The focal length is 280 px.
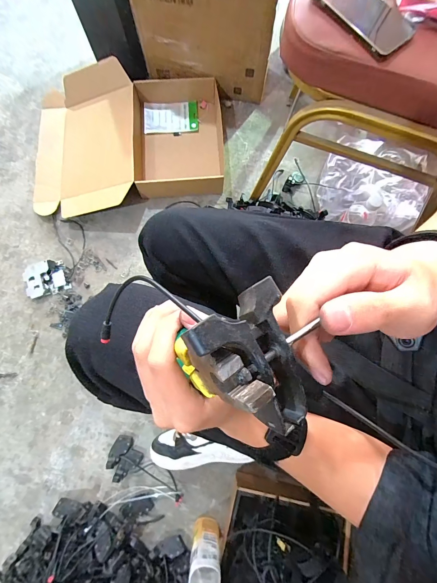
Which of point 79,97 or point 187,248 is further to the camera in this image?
point 79,97

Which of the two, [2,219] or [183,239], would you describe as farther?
[2,219]

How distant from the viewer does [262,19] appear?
70.7cm

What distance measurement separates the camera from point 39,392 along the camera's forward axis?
0.75 m

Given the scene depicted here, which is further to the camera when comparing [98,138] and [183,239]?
[98,138]

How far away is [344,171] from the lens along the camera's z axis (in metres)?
0.90

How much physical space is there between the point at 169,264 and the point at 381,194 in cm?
80.3

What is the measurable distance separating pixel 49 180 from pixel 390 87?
36.14 inches

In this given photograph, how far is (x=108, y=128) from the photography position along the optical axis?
86.7cm

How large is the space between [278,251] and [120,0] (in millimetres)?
833

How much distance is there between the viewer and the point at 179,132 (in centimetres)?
94.0

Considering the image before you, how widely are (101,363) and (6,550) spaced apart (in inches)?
30.34

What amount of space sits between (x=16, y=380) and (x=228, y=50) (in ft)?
3.59

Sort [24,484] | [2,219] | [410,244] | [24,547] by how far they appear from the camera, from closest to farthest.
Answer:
[410,244] < [24,547] < [24,484] < [2,219]

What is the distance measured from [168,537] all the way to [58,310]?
0.66 metres

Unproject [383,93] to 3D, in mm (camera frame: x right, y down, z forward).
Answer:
(269, -323, 454)

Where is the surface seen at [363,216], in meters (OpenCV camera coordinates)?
(0.381, -0.197, 0.733)

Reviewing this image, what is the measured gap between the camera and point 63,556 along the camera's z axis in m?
0.64

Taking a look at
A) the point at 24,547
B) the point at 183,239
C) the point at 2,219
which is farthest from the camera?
the point at 2,219

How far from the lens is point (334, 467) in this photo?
0.794 ft

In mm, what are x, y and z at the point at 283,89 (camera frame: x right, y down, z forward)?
(231, -721, 996)

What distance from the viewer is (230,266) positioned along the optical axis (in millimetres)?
424

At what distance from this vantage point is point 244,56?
81.2cm
